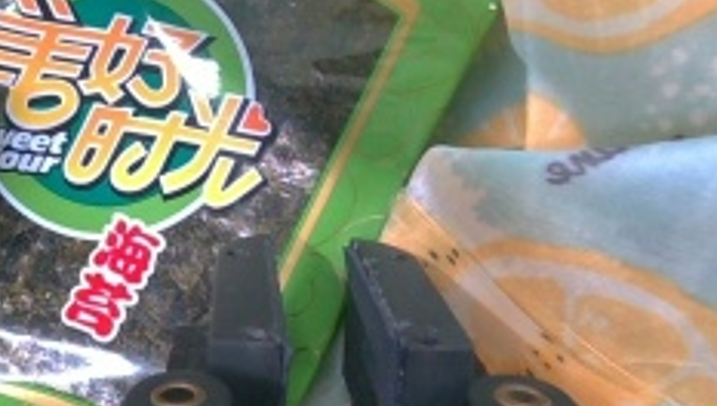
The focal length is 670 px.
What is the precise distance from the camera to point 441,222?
0.089m

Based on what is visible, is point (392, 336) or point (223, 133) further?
point (223, 133)

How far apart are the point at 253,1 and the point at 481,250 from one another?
0.053 meters

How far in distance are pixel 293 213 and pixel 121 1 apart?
0.046 m

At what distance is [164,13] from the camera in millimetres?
106

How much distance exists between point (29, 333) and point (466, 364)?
0.066m

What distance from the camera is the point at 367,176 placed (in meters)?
0.099

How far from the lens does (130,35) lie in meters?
0.105

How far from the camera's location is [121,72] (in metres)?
0.104

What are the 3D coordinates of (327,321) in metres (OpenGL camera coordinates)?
(-0.004, -0.016, -0.093)

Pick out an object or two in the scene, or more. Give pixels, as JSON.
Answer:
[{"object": "bag cloth", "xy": [650, 235]}]

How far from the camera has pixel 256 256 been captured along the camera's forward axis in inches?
3.61

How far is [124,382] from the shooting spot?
0.305 feet

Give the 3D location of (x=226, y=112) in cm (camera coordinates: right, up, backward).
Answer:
(-2.0, 1.4, -10.2)

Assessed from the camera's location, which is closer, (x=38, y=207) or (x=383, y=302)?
(x=383, y=302)

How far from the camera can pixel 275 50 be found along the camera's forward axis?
104 mm

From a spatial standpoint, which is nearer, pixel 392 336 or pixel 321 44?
pixel 392 336

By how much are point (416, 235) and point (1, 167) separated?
0.240 feet
